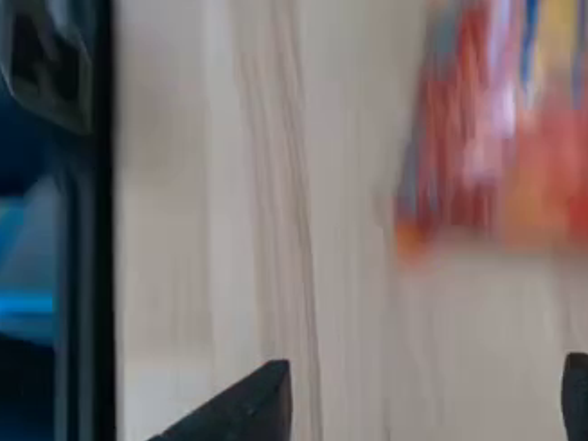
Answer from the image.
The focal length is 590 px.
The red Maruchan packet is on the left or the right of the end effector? right
